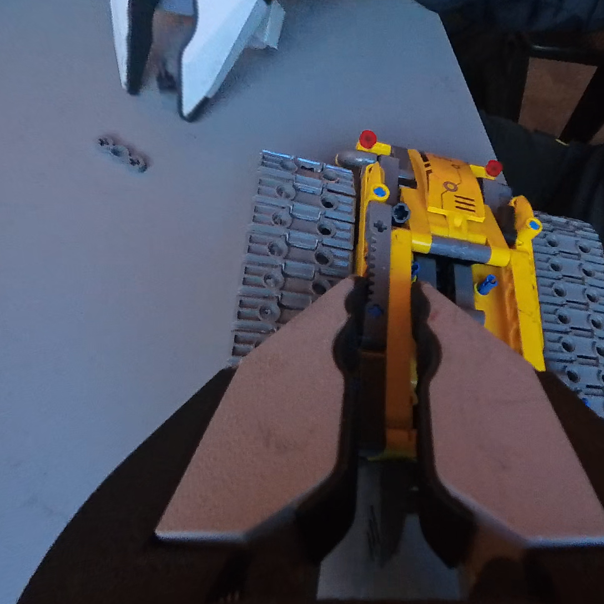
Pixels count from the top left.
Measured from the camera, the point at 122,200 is 22.0 cm away.
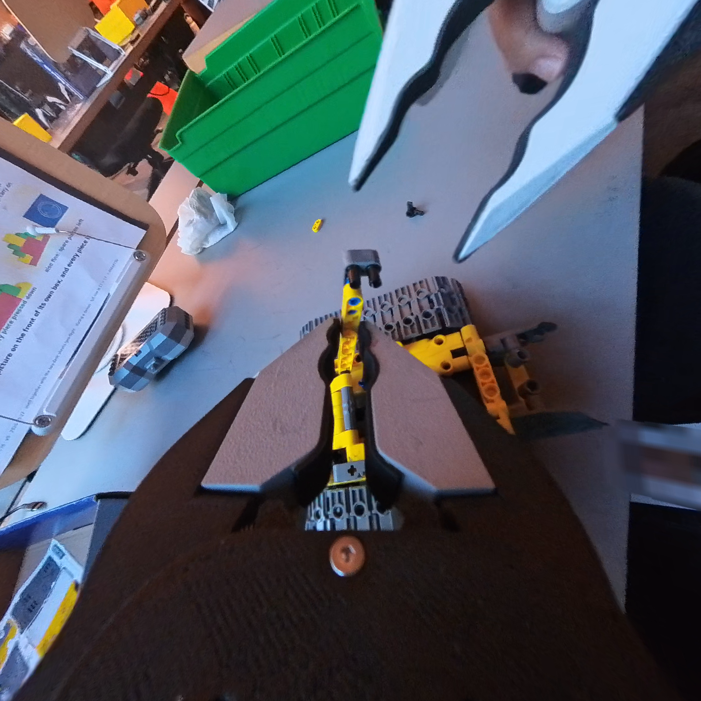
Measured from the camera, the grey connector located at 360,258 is 12.0 cm away.
